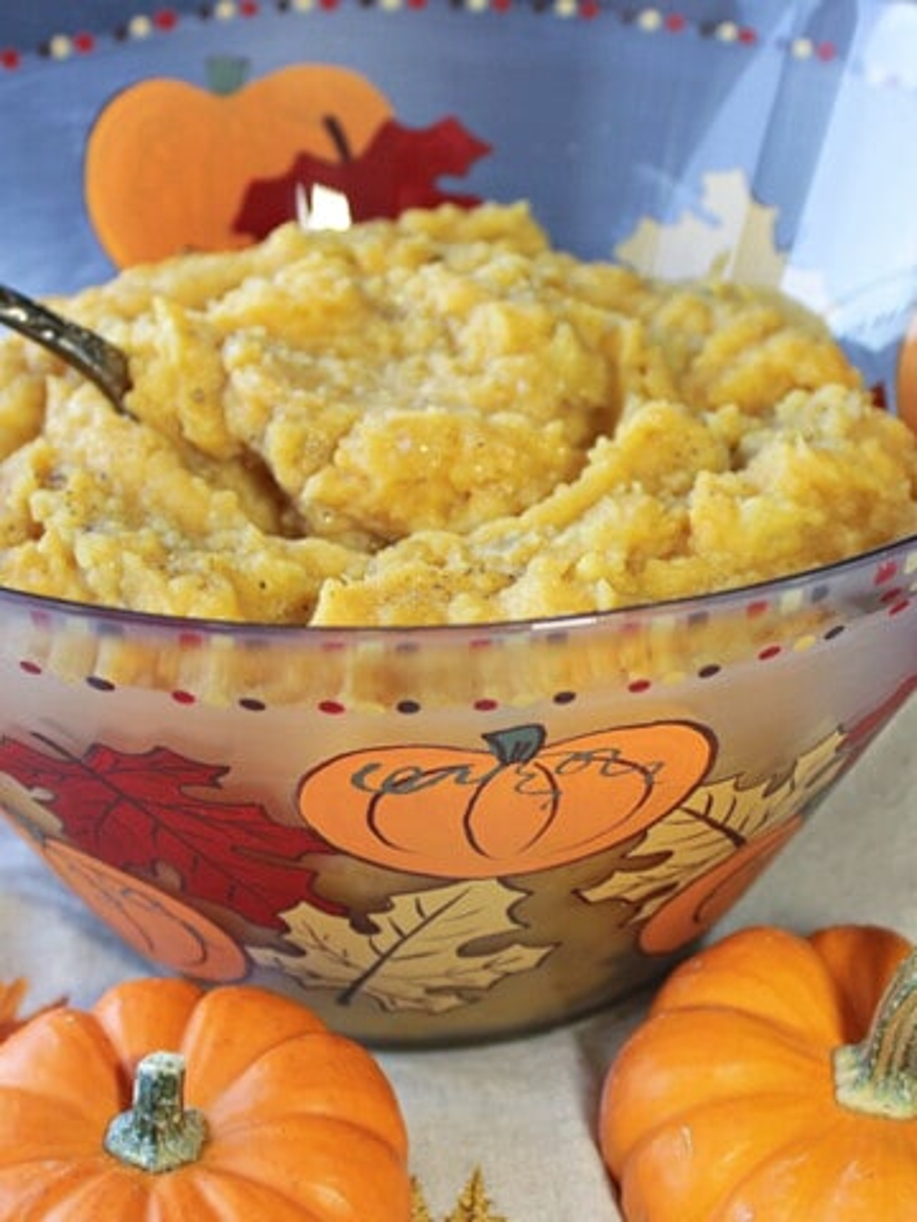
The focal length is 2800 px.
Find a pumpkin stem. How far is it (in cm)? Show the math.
Pixel: (159, 1118)
Edges: (151, 1172), (166, 1052)
Size in the image = sqrt((166 - 151)^2 + (1172 - 1052)^2) = 121 px
True size: about 2.2 cm
Distance from the camera = focal length * true size / size in the image = 2800 * 2.2 / 121 = 50.9 cm
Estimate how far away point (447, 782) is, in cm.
50.3
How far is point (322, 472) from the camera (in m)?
0.554
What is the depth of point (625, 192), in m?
0.701
